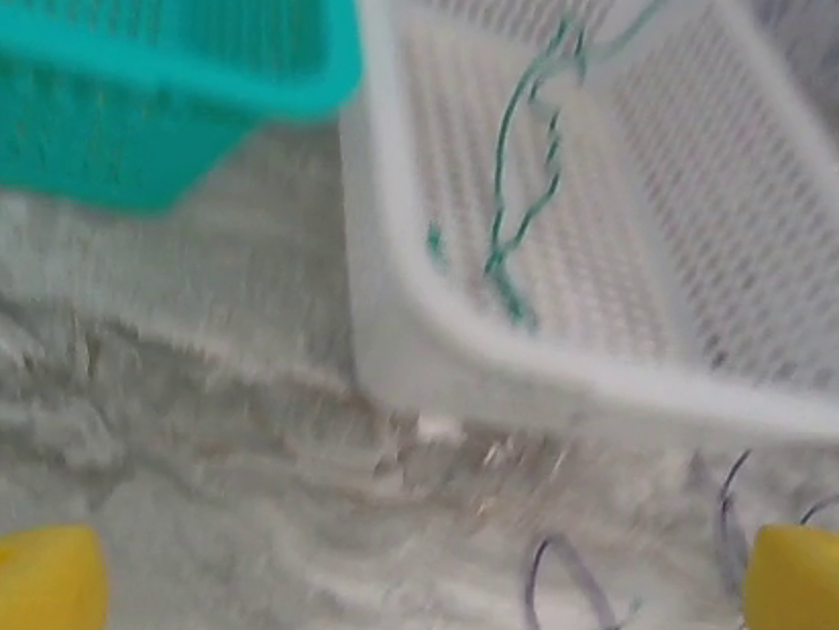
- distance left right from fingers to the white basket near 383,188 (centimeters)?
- 1.1cm to the left
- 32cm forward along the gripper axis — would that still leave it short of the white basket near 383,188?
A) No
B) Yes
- A) No
